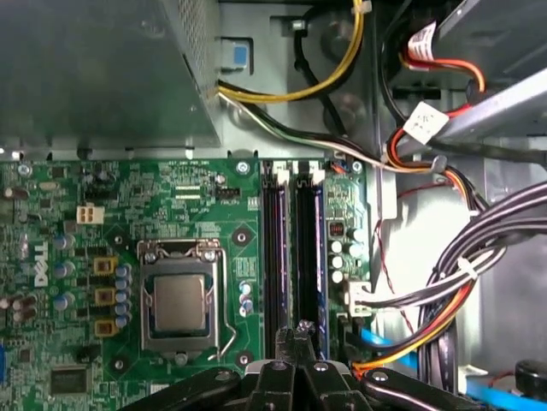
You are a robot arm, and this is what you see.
(1) Tell me which of the metal-capped processor socket at (180, 303) and the grey power supply at (103, 69) sits nearer to the lens.
Solution: the grey power supply
(2) Checking: how far is the green motherboard at (51, 343) from my camera right now, in cm?
Solution: 20.2 centimeters
(3) As seen in the photo, which lies farther from the camera: the surface at (240, 83) or the surface at (100, 52)?
Solution: the surface at (240, 83)
(4) How far back from the lens is the surface at (394, 230), in cm?
Solution: 23.2 centimeters
(5) Which is further into the scene, the surface at (184, 282) or the surface at (468, 326)?
Solution: the surface at (468, 326)
(6) depth from camera for the surface at (267, 127)
Report lengths in cm.
Solution: 20.7 centimeters
